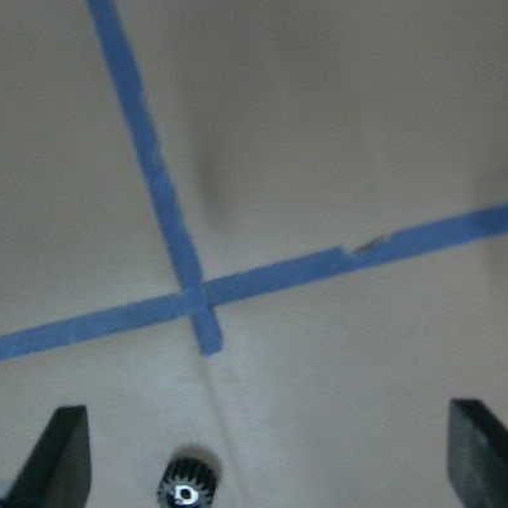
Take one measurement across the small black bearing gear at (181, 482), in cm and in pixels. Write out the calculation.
Real size ≈ 2.2 cm
Edges: (159, 482), (216, 482)
Apparent size = 216 − 159 = 57 px
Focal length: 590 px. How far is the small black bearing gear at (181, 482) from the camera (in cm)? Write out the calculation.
Distance = focal length × real size ÷ apparent size = 590 × 2.2 ÷ 57 = 22.8 cm
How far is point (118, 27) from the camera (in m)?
0.20
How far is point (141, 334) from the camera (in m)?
0.22
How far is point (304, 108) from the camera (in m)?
0.19
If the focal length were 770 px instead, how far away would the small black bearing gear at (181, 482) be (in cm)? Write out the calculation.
Distance = focal length × real size ÷ apparent size = 770 × 2.2 ÷ 57 = 29.7 cm
